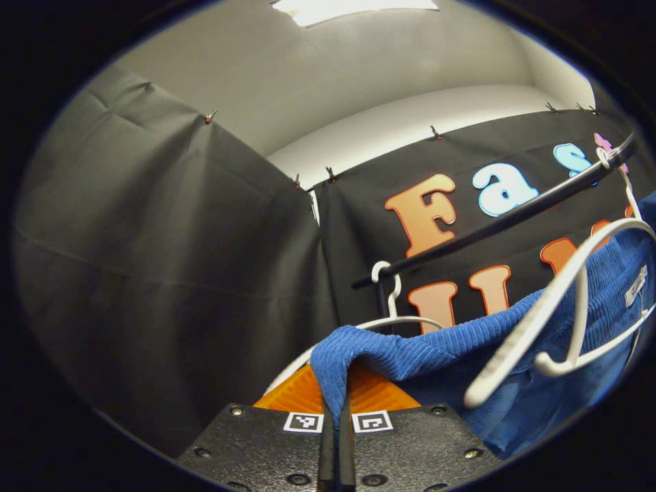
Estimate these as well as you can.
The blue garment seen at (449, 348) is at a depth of 0.101 metres.
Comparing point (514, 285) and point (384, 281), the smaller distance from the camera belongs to point (384, 281).
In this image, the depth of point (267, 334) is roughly 0.521 metres.
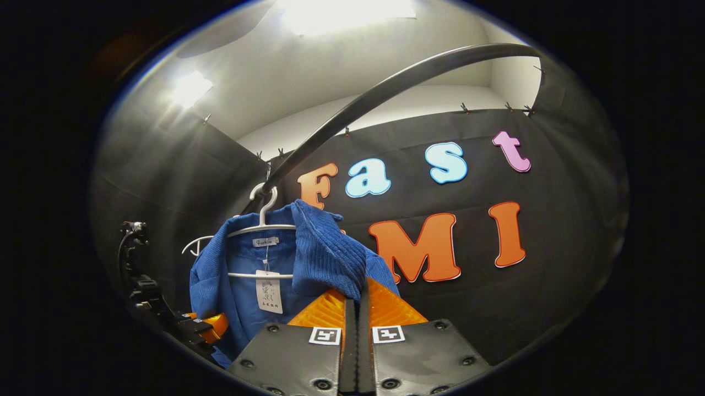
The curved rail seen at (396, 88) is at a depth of 0.109 metres.
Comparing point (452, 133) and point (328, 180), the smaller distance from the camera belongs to point (452, 133).
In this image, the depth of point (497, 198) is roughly 0.585 metres.
